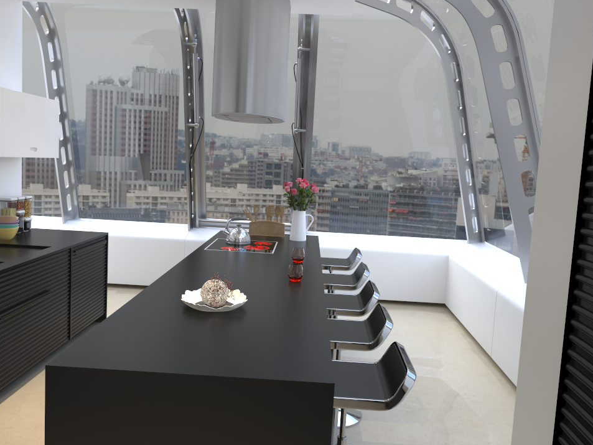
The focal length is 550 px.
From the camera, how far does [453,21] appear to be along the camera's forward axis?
17.7 feet

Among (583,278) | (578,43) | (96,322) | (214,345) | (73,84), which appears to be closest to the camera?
(583,278)

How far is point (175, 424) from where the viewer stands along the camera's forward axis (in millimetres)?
1930

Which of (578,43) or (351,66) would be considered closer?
(578,43)

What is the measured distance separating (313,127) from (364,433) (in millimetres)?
3878

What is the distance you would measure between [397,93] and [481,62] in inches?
73.2

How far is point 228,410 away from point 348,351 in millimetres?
2960

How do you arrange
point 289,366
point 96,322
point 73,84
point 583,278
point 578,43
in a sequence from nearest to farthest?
point 583,278 → point 578,43 → point 289,366 → point 96,322 → point 73,84

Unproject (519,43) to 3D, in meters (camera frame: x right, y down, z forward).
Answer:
(1.75, -1.40, 4.31)

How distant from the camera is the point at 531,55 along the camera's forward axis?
4158 millimetres

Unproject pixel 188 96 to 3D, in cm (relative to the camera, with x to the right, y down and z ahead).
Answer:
(-121, -140, 614)

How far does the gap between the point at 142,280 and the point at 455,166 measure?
3925mm

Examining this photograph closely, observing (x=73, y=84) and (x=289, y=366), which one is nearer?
(x=289, y=366)

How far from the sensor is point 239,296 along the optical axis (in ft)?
9.52

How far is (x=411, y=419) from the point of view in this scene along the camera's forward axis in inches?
140

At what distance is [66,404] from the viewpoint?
6.34ft

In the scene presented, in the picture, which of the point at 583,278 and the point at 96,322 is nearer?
the point at 583,278

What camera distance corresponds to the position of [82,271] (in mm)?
4590

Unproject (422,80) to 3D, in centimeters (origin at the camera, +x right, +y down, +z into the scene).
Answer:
(141, -158, 615)

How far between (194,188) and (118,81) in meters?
1.50

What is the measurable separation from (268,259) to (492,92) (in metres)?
2.23

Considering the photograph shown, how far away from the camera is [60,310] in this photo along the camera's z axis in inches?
167

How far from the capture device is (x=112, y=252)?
21.2 feet
